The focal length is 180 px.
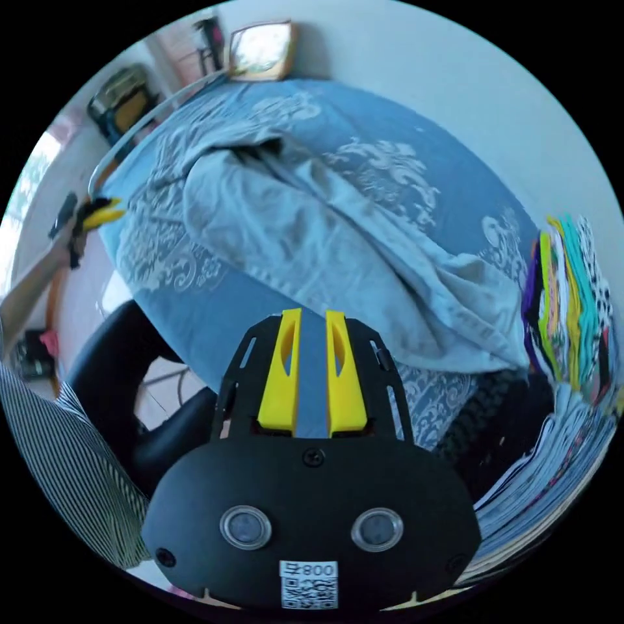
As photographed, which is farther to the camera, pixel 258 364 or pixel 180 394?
pixel 180 394

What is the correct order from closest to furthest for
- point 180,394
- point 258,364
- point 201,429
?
point 258,364
point 201,429
point 180,394

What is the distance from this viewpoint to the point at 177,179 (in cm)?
26.9

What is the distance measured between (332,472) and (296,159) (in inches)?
15.77

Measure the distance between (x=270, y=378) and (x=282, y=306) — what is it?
0.19 metres

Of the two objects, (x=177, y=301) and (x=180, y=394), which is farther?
(x=180, y=394)

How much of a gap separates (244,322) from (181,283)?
0.463 ft

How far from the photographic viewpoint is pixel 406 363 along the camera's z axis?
0.789 feet

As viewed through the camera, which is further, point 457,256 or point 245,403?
point 457,256

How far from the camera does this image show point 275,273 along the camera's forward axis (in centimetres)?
25.8

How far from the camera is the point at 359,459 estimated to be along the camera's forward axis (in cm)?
4.3

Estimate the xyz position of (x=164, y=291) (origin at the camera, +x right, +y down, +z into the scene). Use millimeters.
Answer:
(-270, -45, 261)

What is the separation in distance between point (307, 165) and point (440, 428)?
20.69 inches

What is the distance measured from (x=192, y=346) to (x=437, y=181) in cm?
58.6

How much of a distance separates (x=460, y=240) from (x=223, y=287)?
447 mm

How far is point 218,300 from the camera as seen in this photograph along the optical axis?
26.2 cm

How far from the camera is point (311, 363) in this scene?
0.844 feet

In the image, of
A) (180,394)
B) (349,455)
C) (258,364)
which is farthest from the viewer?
(180,394)

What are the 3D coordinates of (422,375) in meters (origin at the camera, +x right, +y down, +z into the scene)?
(0.176, 0.096, 0.259)

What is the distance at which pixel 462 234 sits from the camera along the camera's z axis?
27.6 centimetres

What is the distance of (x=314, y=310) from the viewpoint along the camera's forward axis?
256mm

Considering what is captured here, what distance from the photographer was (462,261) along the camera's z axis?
25.8cm

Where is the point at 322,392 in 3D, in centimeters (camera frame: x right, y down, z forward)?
(1.1, 11.1, 25.3)
